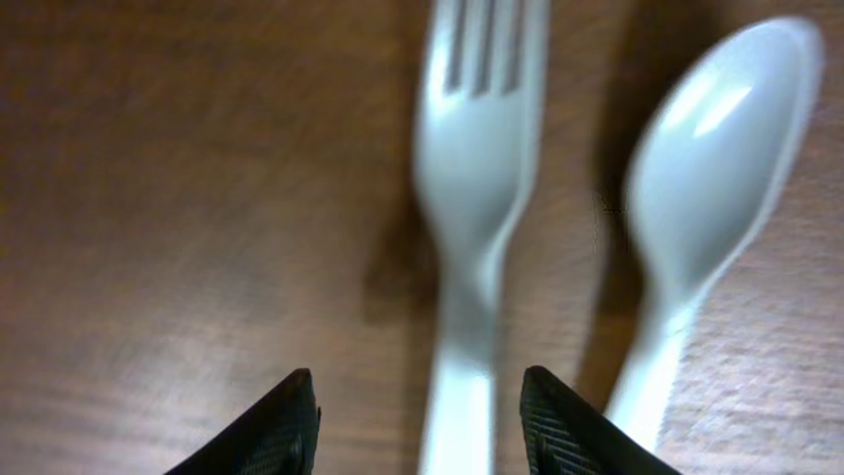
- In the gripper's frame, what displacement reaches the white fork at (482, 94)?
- 14 millimetres right, 59 millimetres up, 27 millimetres forward.
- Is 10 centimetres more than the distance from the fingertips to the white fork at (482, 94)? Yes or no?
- yes
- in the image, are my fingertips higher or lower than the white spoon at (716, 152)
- Lower.
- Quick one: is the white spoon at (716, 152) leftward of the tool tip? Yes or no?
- no
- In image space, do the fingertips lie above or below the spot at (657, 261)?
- Below.
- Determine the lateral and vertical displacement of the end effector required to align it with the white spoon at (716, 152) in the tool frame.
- 65 millimetres right, 48 millimetres up.
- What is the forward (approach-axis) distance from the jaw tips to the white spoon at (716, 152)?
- 22 millimetres forward.
